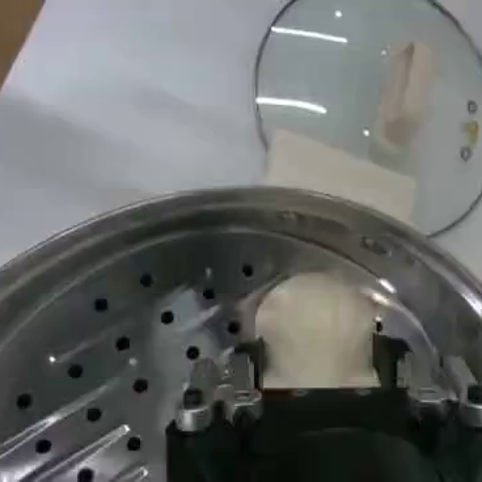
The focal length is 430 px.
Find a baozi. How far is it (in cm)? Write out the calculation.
Pixel: (317, 328)
Edge pixels: (254, 331), (373, 328)
Size in the image = √((373 − 254)² + (331 − 328)²) = 119 px
Real size ≈ 5.5 cm
Distance from the camera = focal length × real size ÷ size in the image = 430 × 5.5 ÷ 119 = 19.9 cm
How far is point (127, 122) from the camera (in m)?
0.377
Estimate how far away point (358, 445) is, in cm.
10.9
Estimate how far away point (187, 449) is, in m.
0.113
